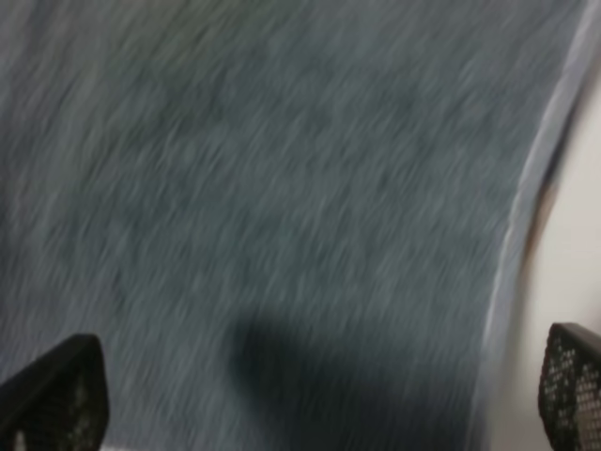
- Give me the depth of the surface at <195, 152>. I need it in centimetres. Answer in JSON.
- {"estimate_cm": 15.7}
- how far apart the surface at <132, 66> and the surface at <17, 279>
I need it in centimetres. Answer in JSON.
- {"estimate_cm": 7.0}
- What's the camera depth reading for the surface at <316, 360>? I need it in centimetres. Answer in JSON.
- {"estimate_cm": 16.6}
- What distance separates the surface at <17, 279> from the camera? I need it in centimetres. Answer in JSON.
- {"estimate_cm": 16.6}
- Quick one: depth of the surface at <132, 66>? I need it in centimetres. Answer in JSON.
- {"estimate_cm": 15.3}
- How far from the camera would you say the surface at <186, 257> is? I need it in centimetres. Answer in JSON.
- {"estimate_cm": 16.2}
